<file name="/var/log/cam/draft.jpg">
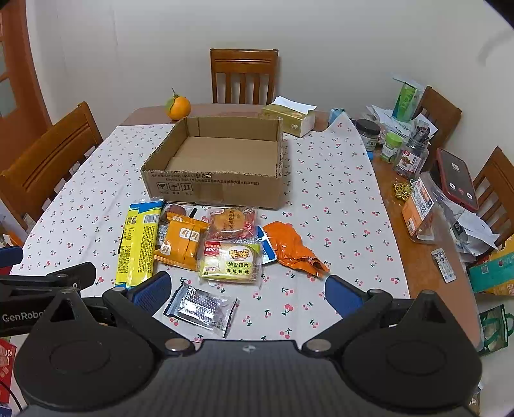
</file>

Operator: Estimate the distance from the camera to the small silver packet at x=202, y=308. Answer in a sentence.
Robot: The small silver packet at x=202, y=308 sits about 30.3 cm away.
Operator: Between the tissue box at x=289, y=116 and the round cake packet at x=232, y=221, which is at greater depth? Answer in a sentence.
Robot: The tissue box sits farther back.
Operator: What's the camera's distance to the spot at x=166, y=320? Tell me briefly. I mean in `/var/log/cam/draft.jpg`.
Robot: 29.5 cm, roughly.
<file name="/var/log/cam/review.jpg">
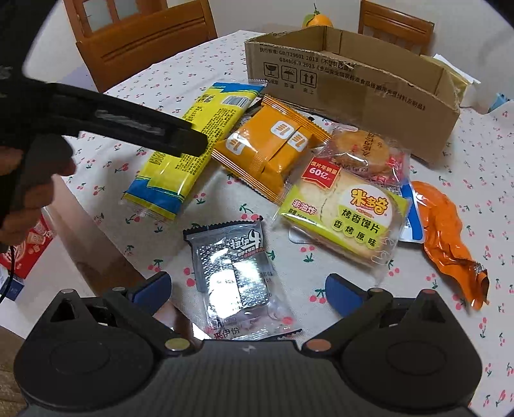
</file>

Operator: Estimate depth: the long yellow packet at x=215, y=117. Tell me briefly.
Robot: Estimated at 21.4 cm.
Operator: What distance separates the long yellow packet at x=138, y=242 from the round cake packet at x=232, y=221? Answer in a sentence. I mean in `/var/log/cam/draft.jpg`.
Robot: They're about 15.6 cm apart.
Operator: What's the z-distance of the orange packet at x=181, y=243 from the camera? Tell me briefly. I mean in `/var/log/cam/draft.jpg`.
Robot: 34.3 cm or so.
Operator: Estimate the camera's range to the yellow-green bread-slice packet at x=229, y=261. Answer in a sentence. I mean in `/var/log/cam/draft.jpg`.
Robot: The camera is 33.8 cm from the yellow-green bread-slice packet at x=229, y=261.
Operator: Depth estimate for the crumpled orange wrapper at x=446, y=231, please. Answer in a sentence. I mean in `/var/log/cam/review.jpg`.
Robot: I'd say 13.9 cm.
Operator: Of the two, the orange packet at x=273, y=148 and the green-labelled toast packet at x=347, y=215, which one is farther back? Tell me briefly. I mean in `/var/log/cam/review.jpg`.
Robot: The orange packet, I'd say.
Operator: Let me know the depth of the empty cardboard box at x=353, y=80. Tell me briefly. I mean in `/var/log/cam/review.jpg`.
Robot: Estimated at 19.1 cm.
